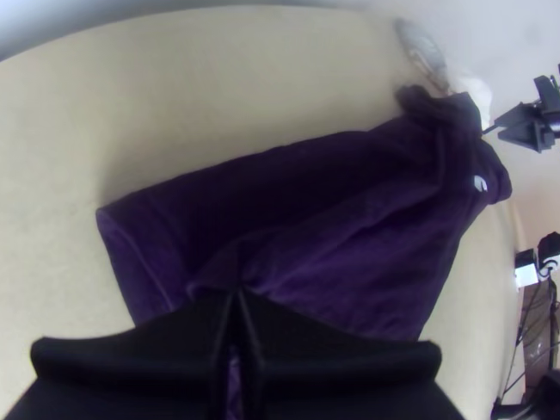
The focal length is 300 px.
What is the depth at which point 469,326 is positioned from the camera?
1.053 ft

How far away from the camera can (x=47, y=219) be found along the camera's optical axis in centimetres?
12.6

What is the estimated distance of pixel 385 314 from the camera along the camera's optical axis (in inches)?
8.19

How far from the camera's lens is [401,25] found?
1.856 ft

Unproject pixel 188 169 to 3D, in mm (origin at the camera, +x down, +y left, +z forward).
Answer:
(-26, 58, 183)

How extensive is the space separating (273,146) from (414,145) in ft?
0.560

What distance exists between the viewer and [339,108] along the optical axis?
0.297 meters

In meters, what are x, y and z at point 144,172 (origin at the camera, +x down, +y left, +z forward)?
(-0.023, 0.081, 0.166)

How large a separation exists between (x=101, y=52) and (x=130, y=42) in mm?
27

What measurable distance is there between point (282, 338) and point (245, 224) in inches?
4.59

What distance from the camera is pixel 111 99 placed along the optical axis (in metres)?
0.168

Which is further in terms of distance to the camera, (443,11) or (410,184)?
(443,11)

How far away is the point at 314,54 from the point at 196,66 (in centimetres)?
16.1

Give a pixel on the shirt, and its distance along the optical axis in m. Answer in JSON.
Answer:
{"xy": [341, 231], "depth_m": 0.191}

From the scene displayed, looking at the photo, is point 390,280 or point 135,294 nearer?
point 135,294

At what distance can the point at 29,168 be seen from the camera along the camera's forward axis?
0.413ft

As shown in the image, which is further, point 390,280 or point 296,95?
point 296,95

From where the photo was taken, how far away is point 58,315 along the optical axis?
114 mm
